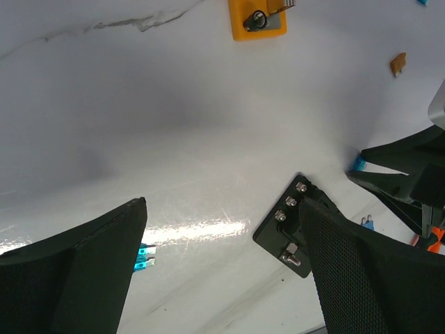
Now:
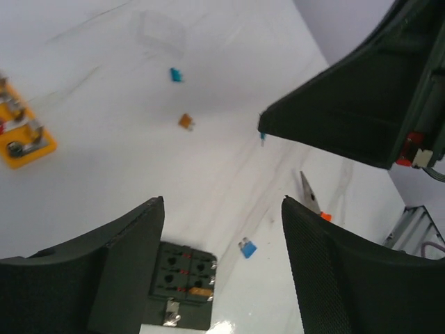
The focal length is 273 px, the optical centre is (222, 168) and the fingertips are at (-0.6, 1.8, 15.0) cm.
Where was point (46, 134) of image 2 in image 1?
[283, 15]
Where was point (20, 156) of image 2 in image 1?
[253, 31]
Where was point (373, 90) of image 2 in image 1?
out of view
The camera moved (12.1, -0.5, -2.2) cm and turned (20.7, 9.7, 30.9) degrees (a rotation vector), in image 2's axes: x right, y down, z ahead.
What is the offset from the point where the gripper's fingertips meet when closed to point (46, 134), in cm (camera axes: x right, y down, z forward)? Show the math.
Match in image 1: (283, 15)
Lens distortion: small
Corrected for the turn = (283, 15) rotated by (-20.7, -9.7, -30.9) degrees = (181, 127)
Parallax in x = 181 - 46 = 135 px
Pixels from centre = 181 - 222 = -41 px
Depth = (focal length * move right - pixels from centre * move ahead) / parallax = (273 * 12.1 - (-41) * (-2.2)) / 135 = (3303.3 - 90.2) / 135 = 3213.1 / 135 = 23.8 cm
Right of the camera ≈ -15.5 cm
Down from the camera ≈ -3.0 cm
From the fingertips = (right, down, depth) - fingertips = (-15.5, -3.0, 23.8) - (-0.6, 1.8, 15.0) = (-14.9, -4.8, 8.8) cm
Is that point where the fingertips would close? no
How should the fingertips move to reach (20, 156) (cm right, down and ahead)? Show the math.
Match in image 1: (253, 31)
Lens distortion: small
Corrected for the turn = (253, 31) rotated by (-20.7, -9.7, -30.9) degrees = (164, 149)
Parallax in x = 164 - 20 = 144 px
Pixels from centre = 164 - 222 = -58 px
Depth = (focal length * move right - pixels from centre * move ahead) / parallax = (273 * 12.1 - (-58) * (-2.2)) / 144 = (3303.3 - 127.6) / 144 = 3175.7 / 144 = 22.1 cm
Right of the camera ≈ -16.6 cm
Down from the camera ≈ -0.9 cm
From the fingertips = (right, down, depth) - fingertips = (-16.6, -0.9, 22.1) - (-0.6, 1.8, 15.0) = (-16.0, -2.7, 7.1) cm
Is that point where the fingertips would close? no
